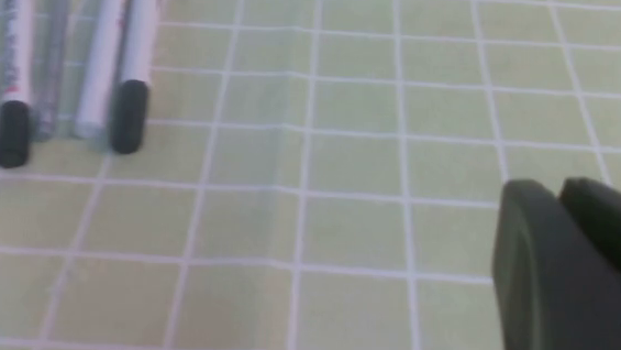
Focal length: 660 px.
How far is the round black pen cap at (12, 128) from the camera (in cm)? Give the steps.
Actual size ≈ 3.4 cm
Edge pixels: (10, 168), (14, 101)
Size in the image = √((14 - 10)² + (168 - 101)²) = 67 px
Depth = focal length × actual size / size in the image = 660 × 3.4 / 67 = 33.5 cm
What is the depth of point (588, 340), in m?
0.065
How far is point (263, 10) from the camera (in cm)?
40.1
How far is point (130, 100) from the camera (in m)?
0.327
